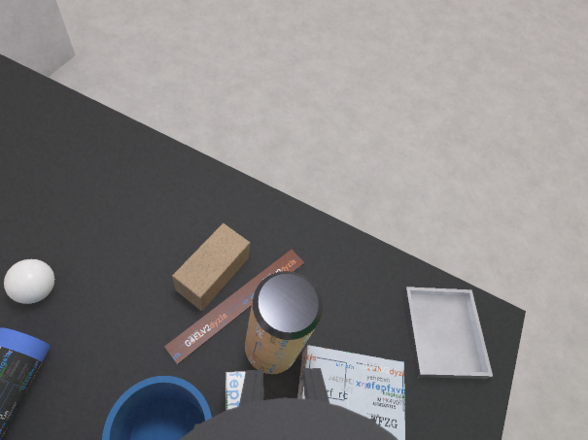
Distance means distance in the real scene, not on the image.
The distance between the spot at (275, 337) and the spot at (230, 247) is 14.9 centimeters.
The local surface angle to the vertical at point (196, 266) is 90 deg.
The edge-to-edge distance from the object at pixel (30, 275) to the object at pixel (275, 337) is 19.6 centimeters.
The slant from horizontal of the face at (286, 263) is 0 deg.
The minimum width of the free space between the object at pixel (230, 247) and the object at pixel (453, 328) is 17.4 centimeters.
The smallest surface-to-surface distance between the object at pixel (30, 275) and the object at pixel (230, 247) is 11.6 centimeters.
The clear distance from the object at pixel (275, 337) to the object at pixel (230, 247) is 5.1 centimeters.
